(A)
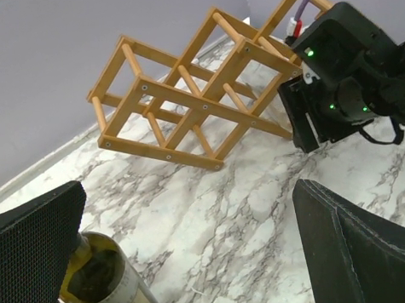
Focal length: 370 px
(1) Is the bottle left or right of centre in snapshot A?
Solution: left
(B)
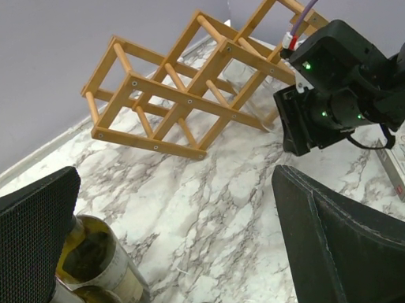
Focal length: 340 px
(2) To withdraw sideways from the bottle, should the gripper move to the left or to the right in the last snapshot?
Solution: right
